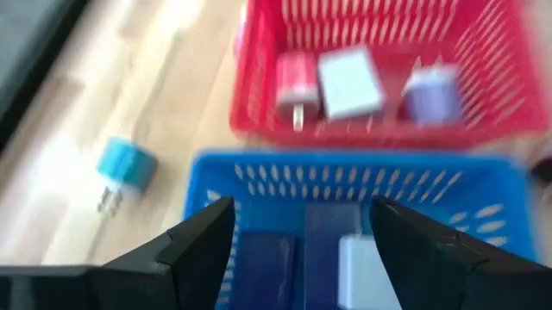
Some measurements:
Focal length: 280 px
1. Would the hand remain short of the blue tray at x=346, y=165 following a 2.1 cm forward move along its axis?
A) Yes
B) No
A
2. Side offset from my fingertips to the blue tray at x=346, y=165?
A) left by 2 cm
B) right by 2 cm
B
